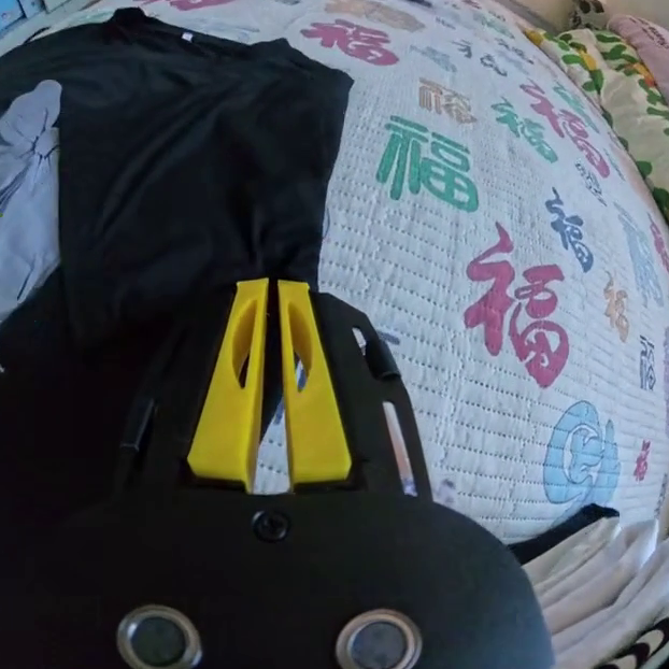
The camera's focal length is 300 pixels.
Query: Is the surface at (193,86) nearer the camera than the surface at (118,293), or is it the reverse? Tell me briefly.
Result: the surface at (118,293)
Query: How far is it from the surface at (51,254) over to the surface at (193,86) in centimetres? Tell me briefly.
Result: Looks like 17.5 centimeters.
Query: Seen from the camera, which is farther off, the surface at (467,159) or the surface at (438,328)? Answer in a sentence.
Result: The surface at (467,159) is the farther one.
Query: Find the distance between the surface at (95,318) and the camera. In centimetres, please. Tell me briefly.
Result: Looks like 12.8 centimeters.
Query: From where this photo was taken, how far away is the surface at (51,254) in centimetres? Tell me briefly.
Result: Approximately 12.6 centimeters.
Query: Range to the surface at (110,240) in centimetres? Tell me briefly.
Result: Depth: 13.6 centimeters.
